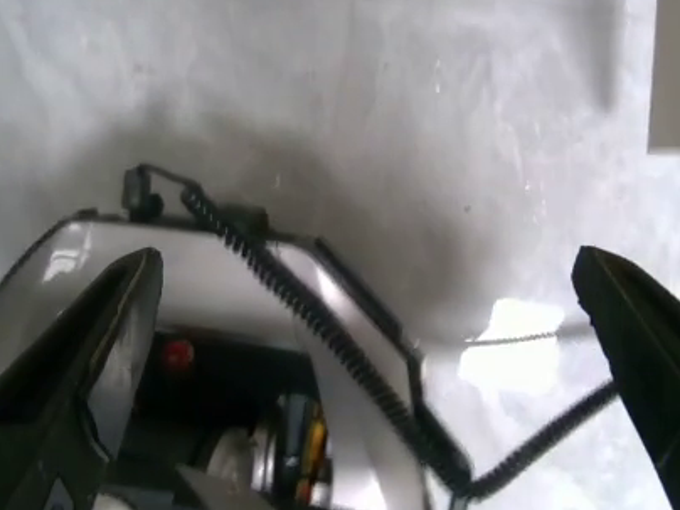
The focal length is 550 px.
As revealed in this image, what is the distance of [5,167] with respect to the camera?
0.76 m

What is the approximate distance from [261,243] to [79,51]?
0.44 metres

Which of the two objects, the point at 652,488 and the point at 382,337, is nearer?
the point at 382,337

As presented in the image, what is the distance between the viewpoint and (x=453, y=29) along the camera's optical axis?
65.9 cm

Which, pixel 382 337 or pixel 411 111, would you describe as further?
pixel 411 111

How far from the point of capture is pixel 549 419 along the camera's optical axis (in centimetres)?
72.4

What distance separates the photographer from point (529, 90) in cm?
66.3

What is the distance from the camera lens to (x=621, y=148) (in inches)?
25.78

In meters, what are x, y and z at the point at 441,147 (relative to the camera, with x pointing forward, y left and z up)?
(0.682, -0.124, 0.132)

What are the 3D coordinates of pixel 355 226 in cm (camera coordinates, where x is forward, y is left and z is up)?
(71.0, -1.9, 3.6)

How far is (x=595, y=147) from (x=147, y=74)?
0.56 metres

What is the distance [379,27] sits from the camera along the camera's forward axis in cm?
66.8

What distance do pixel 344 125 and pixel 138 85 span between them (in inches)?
10.73

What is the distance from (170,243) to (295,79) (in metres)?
0.30

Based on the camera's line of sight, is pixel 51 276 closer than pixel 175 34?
Yes

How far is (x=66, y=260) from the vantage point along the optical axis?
1.651 ft

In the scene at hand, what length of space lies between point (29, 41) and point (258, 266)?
51.4cm

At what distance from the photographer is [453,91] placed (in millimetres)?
670

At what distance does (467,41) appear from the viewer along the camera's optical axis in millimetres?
659

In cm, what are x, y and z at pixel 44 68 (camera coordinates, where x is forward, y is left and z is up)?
(72.5, 39.2, 24.7)

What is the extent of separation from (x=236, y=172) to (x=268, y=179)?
4.3cm
